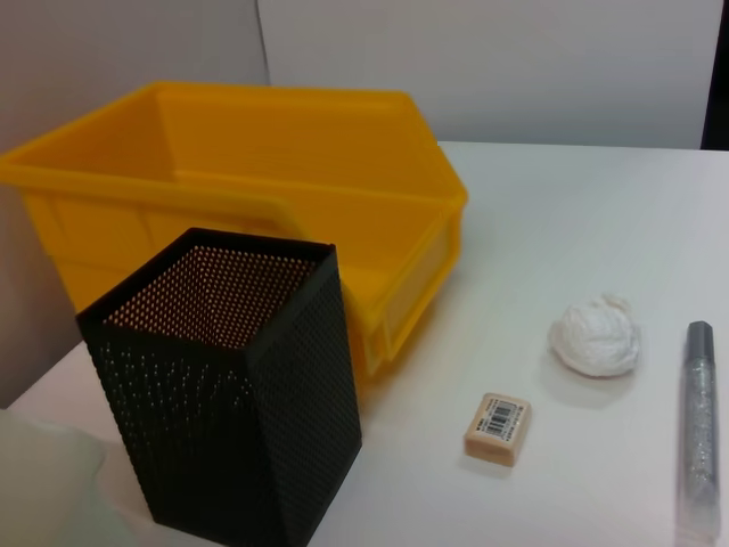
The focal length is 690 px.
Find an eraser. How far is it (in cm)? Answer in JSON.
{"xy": [497, 430], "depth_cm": 31.1}
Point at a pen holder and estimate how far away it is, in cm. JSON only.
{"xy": [219, 348], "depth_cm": 22.5}
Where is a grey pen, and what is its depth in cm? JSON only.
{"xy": [699, 439], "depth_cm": 29.8}
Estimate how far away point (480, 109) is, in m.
0.666
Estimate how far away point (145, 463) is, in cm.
27.8
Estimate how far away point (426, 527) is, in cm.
28.7
